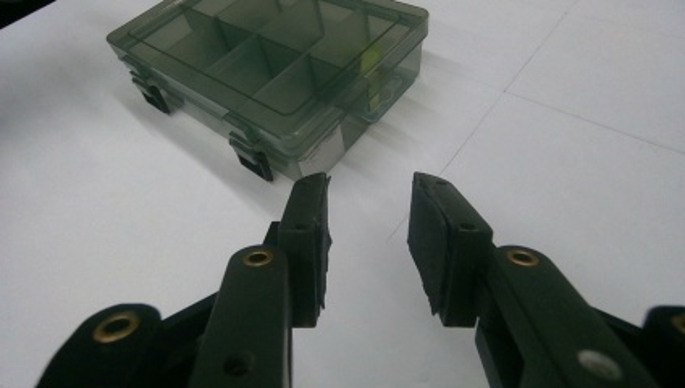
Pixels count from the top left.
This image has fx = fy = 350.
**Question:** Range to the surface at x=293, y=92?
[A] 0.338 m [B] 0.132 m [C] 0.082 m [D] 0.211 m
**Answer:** D

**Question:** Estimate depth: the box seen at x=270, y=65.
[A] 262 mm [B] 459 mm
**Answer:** A

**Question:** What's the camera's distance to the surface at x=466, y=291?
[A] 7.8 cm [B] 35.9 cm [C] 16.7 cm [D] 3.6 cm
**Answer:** A

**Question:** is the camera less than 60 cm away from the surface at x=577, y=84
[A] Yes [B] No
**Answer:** A

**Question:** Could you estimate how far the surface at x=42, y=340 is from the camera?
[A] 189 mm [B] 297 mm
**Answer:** A

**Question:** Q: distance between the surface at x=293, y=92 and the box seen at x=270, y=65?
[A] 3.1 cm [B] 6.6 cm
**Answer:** B

